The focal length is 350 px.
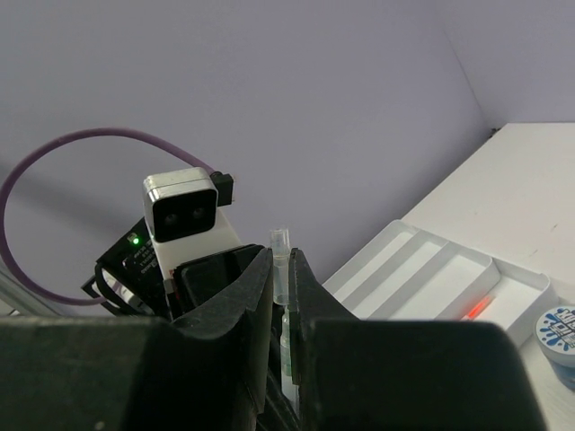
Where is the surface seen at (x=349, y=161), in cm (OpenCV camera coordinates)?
(12.0, -11.5, 78.7)

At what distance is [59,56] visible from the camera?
1.874 feet

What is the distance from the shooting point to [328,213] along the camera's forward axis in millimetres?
797

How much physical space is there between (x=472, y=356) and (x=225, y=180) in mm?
216

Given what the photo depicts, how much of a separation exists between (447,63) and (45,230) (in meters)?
0.907

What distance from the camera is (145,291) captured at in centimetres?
27.4

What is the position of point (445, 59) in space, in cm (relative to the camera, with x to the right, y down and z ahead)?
(34.8, -35.6, 81.1)

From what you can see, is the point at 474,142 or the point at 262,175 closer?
the point at 262,175

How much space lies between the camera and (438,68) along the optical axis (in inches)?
31.91

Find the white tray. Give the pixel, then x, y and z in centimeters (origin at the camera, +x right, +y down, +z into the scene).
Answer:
(422, 260), at (23.9, 9.0, 65.9)

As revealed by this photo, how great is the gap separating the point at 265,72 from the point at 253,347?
68.5 centimetres

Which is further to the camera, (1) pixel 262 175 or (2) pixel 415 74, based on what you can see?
(2) pixel 415 74

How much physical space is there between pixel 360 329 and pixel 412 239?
70.7cm

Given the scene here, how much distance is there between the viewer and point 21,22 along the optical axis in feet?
1.793

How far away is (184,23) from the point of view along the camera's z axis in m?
0.622

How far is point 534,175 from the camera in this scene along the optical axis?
2.146 ft

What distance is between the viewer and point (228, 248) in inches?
9.60

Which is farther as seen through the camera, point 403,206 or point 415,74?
point 403,206
